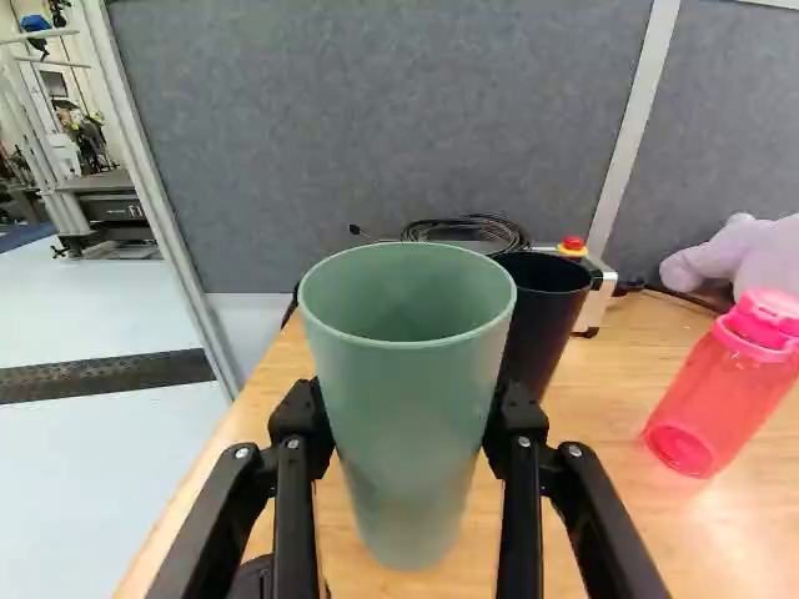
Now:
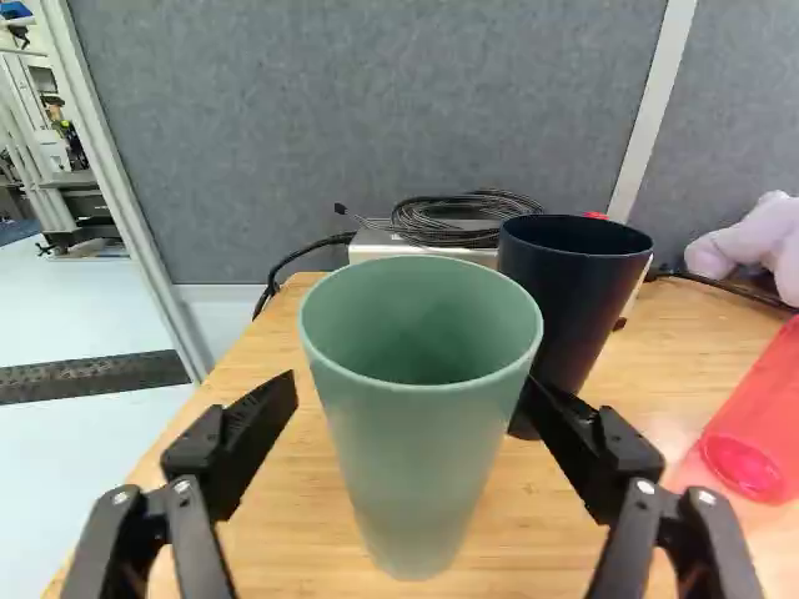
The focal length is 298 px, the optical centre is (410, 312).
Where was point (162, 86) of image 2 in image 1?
[202, 124]
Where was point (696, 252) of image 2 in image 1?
[669, 268]
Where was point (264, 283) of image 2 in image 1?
[288, 293]
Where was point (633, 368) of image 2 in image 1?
[600, 370]
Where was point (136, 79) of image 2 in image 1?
[179, 117]
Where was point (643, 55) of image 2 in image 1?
[619, 99]
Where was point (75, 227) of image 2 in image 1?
[89, 230]
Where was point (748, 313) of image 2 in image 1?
[710, 323]
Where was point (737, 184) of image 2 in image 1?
[706, 207]
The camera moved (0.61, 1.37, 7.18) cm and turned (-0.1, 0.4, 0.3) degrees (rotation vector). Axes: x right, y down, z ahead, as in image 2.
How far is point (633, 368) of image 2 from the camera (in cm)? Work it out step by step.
Match in image 1: (600, 370)
Lens distortion: small
Corrected for the turn = (600, 370) rotated by (0.1, -0.4, -0.3) degrees = (597, 368)
Parallax in x = 597 - 633 = -36 px
Pixels from centre = 597 - 410 = 187 px
Depth = (focal length * move right - pixels from centre * move ahead) / parallax = (298 * 0.61 - 187 * 7.18) / (-36) = (181.78 - 1342.66) / (-36) = -1160.88 / (-36) = 32.2 cm
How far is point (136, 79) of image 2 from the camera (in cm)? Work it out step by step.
Match in image 1: (179, 117)
Lens distortion: too large to triangulate
Estimated depth ~ 42.6 cm
